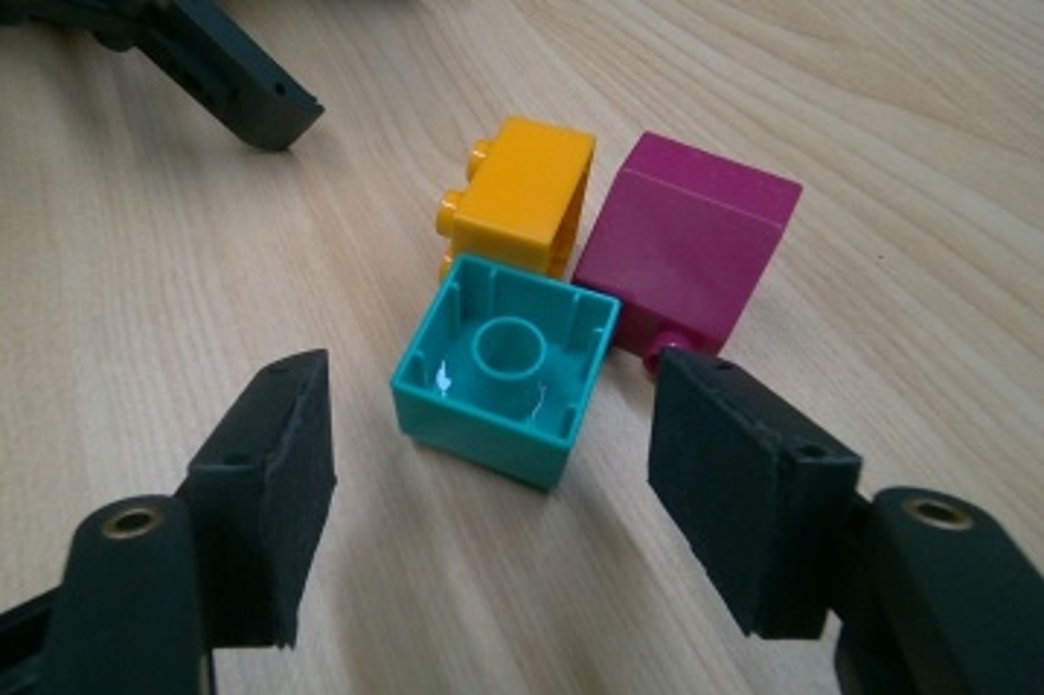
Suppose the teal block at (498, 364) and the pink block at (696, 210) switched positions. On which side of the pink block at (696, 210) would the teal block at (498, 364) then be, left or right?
Right.
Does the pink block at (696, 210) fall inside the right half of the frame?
Yes.
